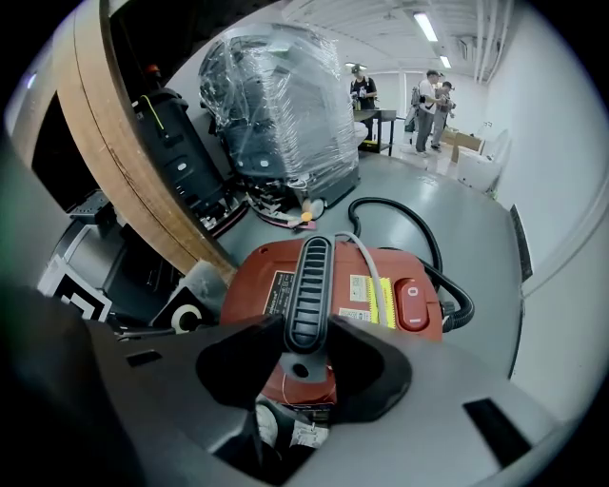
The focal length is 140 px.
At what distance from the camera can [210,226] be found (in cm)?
90.4

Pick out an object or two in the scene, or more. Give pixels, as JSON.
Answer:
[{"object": "wrapped machine", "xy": [277, 106]}]

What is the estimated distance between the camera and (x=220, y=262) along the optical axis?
50.0cm

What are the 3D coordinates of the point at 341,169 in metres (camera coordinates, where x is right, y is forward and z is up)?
(0.214, 0.809, 0.455)

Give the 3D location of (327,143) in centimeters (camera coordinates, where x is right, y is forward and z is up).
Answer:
(11.2, 64.6, 51.9)

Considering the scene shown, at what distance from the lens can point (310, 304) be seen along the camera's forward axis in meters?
0.10

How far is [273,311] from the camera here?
0.14m

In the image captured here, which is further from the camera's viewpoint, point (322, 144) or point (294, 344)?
point (322, 144)

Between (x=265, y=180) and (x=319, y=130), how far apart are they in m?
0.39

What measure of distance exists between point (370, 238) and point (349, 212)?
0.21 metres

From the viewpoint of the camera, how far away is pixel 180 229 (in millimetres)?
352

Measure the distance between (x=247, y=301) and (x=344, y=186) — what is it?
95.3 centimetres

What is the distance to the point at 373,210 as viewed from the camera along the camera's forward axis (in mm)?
847

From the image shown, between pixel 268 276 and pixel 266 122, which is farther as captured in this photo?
pixel 266 122

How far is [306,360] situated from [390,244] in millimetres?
723

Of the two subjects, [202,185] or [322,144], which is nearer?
[322,144]

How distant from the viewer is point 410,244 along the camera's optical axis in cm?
64.1

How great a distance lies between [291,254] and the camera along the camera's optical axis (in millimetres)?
179
